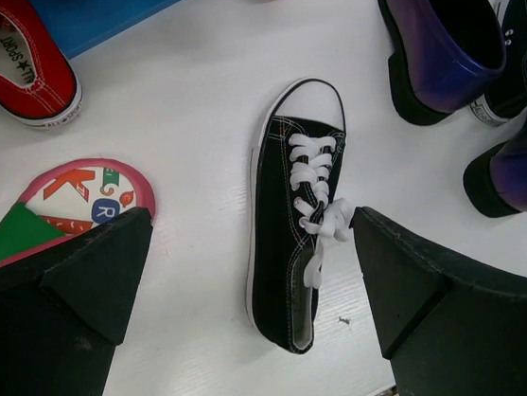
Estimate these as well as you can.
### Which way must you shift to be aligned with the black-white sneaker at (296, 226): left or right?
right

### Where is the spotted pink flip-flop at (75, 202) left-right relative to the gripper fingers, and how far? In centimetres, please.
left 15.0 cm

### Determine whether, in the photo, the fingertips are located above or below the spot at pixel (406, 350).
above

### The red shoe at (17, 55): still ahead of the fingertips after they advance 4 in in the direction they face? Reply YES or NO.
YES

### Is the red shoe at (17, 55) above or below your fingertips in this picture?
above

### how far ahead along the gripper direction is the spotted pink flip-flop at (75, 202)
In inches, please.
3.6 in

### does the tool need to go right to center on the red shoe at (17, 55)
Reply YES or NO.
NO

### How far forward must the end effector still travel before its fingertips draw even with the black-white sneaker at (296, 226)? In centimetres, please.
7.7 cm

